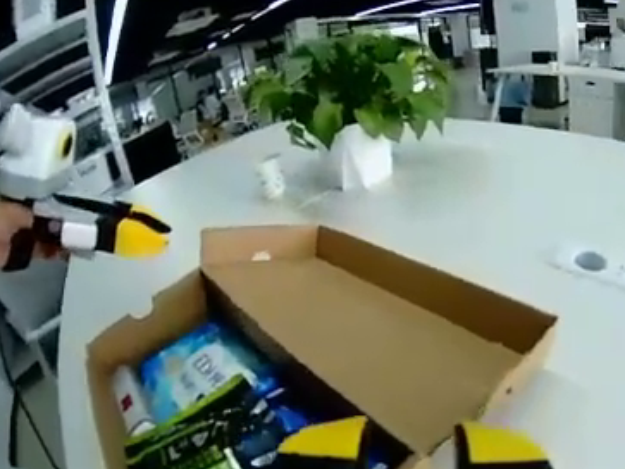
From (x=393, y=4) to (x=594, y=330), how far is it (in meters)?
6.774

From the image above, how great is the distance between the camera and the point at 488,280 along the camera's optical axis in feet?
1.170

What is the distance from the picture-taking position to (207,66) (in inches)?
245.43

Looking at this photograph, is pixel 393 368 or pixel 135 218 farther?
pixel 135 218

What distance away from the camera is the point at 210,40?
6.073m

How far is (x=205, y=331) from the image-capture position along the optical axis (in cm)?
36.3

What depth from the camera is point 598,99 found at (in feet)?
6.662

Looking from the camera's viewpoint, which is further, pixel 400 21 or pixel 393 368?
pixel 400 21

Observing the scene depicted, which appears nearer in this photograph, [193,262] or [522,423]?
[522,423]

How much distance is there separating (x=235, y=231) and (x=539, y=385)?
0.327 meters

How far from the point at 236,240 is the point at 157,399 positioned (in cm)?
18.3

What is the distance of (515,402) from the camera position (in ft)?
0.724

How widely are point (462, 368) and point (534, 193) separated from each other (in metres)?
0.413

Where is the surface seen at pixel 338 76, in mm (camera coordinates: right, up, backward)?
(31, 262, -566)

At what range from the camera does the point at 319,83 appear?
1.874 ft

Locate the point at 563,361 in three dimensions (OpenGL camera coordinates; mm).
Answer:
(202, -106, -233)

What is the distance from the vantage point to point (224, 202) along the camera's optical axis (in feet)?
2.768

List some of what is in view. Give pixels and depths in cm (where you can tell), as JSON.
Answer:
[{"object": "blue packet", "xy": [198, 364], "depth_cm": 32.4}, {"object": "box", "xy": [104, 406]}, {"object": "black-and-green packet", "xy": [198, 440], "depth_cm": 20.8}, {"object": "potted plant", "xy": [353, 93], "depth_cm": 57.2}]
